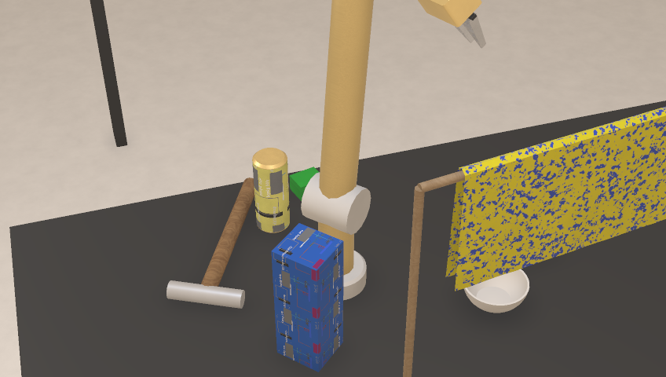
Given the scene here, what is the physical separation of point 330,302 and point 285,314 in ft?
0.206

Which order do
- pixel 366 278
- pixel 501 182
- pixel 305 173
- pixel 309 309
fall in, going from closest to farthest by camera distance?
pixel 501 182 < pixel 309 309 < pixel 366 278 < pixel 305 173

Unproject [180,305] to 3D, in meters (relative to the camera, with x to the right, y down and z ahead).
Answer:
(-0.221, 0.170, 1.405)

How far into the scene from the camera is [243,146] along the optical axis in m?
2.972

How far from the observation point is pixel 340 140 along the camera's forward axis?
1.267m

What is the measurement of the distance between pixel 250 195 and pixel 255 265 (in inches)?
5.70

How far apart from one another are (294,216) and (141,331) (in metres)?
0.325

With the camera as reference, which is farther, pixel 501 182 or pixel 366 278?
pixel 366 278

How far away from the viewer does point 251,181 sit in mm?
1593

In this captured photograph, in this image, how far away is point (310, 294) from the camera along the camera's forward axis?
122.1 centimetres

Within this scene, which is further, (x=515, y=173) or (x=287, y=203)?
(x=287, y=203)

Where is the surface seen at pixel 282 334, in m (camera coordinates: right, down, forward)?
(-0.068, 0.197, 1.304)

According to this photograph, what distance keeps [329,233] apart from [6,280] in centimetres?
144.5

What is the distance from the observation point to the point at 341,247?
123.0cm

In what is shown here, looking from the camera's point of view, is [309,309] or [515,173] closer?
[515,173]

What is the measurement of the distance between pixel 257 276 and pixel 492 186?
1.776 ft

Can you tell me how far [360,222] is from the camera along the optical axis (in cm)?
135.3

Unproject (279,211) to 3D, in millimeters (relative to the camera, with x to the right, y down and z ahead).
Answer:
(-83, 36, 1500)

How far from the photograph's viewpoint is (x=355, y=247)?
1.503m

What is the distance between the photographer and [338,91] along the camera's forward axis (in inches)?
48.48

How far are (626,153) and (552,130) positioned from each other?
2.233ft

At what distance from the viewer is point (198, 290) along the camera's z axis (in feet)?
4.574

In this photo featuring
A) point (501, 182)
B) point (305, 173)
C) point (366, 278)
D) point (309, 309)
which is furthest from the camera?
point (305, 173)
